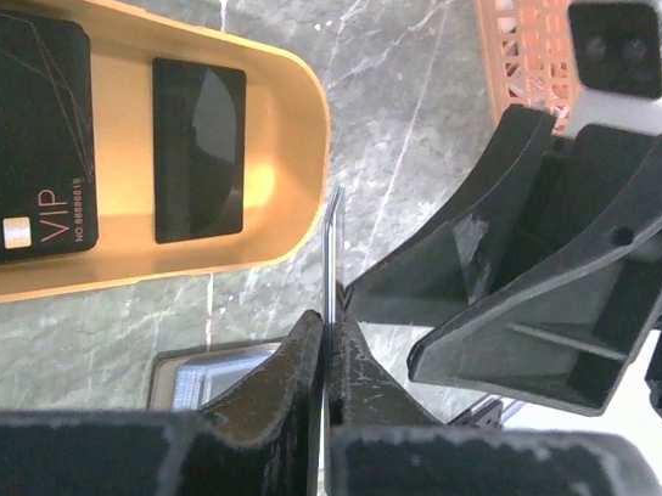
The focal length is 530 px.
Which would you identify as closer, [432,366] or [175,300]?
[432,366]

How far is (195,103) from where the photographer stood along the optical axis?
256 mm

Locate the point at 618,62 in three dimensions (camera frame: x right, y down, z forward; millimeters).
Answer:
(114, -74, 203)

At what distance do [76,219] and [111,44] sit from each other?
0.074 metres

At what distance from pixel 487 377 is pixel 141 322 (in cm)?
17.5

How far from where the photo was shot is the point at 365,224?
392mm

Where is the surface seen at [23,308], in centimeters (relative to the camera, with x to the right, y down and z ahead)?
(-12.7, 2.5, 22.1)

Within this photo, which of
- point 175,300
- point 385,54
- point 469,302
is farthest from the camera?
point 385,54

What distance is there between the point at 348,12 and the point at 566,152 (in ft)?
0.600

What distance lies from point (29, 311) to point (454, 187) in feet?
1.201

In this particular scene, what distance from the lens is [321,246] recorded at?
35.8 cm

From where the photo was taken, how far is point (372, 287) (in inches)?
7.54

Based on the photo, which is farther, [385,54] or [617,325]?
[385,54]

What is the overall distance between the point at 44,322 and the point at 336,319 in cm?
15.8

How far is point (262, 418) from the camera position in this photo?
74mm

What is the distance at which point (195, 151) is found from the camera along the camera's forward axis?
26.1 cm

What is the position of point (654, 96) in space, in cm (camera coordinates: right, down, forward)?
(12.6, -5.9, 19.8)

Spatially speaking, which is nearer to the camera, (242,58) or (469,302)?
(469,302)

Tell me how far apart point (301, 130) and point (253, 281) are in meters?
0.094

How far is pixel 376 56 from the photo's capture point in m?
0.364

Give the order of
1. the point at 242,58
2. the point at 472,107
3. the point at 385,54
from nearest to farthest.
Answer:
the point at 242,58
the point at 385,54
the point at 472,107

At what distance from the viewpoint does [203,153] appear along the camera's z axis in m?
0.266

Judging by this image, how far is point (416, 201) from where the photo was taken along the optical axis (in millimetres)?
440
